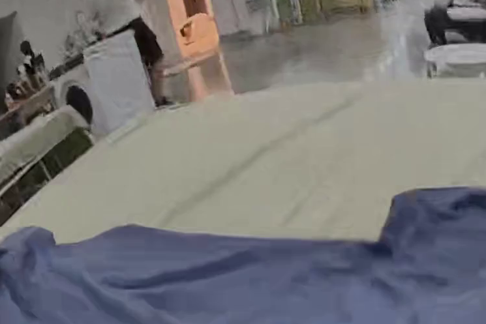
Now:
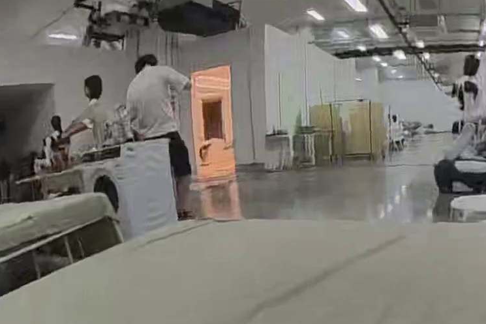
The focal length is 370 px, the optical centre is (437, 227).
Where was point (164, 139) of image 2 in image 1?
[127, 31]
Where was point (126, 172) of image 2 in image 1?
[94, 75]
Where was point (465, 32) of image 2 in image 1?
out of view
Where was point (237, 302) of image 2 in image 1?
[159, 210]
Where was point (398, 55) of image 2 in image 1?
out of view
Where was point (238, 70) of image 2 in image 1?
out of view
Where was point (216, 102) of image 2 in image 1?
out of view
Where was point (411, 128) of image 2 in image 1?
out of view
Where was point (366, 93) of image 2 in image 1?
out of view
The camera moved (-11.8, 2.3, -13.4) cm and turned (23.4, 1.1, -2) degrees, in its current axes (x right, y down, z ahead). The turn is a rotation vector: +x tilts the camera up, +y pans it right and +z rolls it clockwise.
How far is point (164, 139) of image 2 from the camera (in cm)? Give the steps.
Same point in image 1: (127, 31)
Lens distortion: too large to triangulate
Estimated depth ≈ 244.2 cm
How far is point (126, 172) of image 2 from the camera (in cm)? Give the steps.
Same point in image 1: (94, 75)
Lens distortion: too large to triangulate
Estimated depth ≈ 206.4 cm
